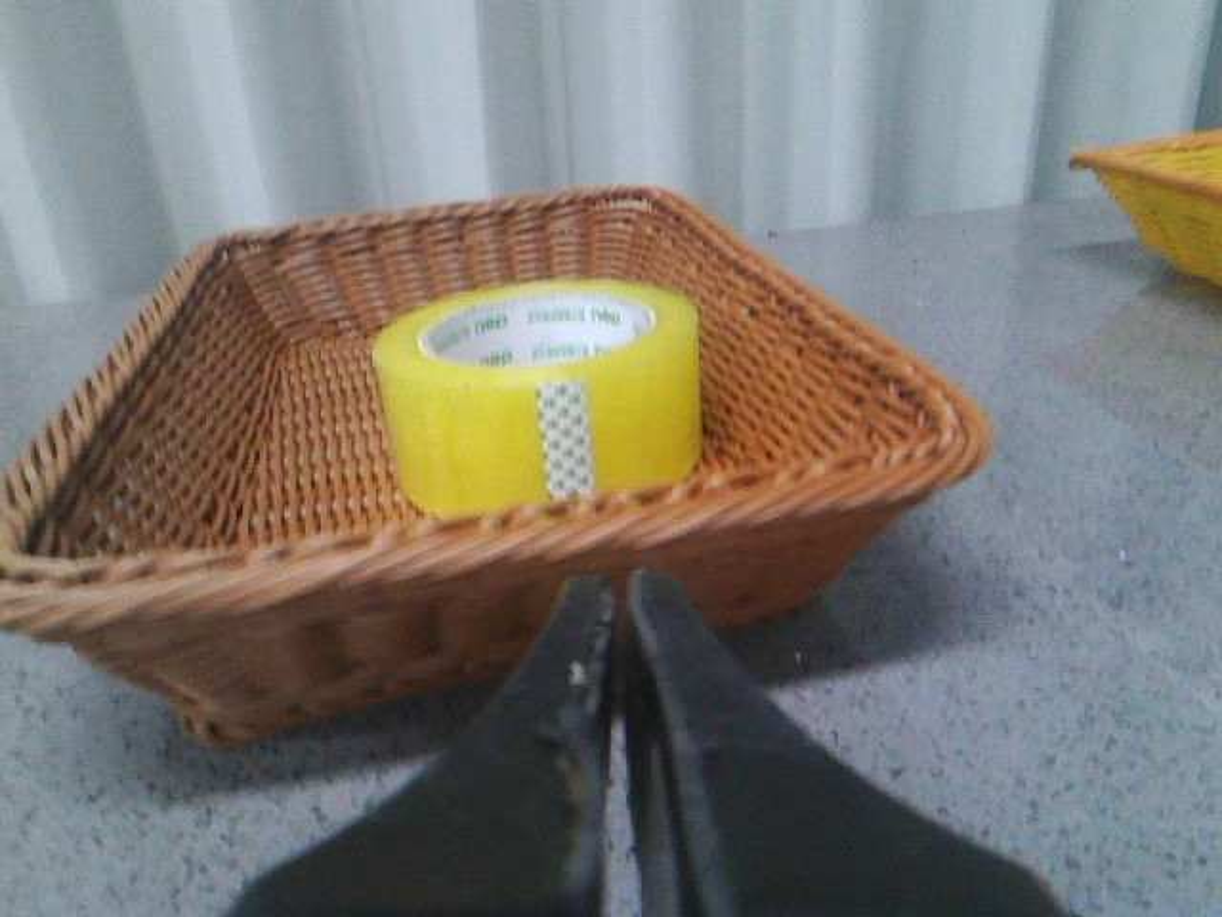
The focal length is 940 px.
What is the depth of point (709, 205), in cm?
70.7
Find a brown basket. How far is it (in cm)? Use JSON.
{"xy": [210, 530], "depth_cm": 29.4}
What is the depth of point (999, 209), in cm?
69.8
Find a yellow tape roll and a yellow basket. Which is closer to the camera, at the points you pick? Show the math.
Yellow tape roll: at (548, 390), depth ≈ 27.8 cm
Yellow basket: at (1165, 182), depth ≈ 47.2 cm
Comparison: 27.8 < 47.2
Closer to the camera: yellow tape roll
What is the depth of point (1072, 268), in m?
0.555
